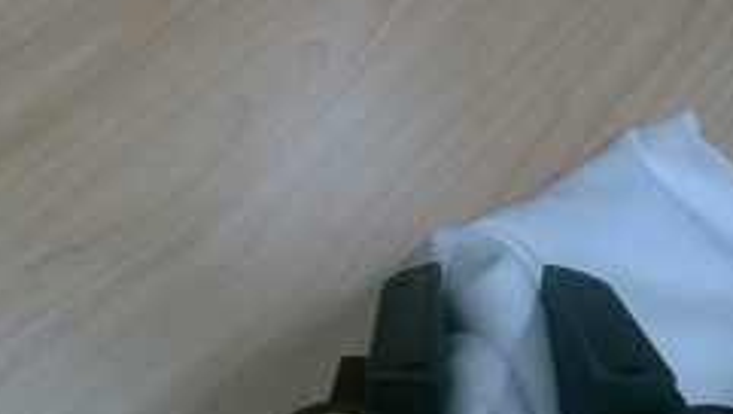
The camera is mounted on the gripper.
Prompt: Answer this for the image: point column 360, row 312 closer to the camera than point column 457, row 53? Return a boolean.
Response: True

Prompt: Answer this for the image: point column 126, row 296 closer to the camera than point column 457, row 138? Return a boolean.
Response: True

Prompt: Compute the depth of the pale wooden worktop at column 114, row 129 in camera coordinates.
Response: I'd estimate 25.5 centimetres.

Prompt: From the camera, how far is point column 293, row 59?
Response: I'd estimate 27.7 centimetres.

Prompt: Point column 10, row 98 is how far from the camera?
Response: It's about 25.8 centimetres away.

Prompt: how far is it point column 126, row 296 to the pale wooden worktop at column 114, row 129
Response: Around 6.7 centimetres.

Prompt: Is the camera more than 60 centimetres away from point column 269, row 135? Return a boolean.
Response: False

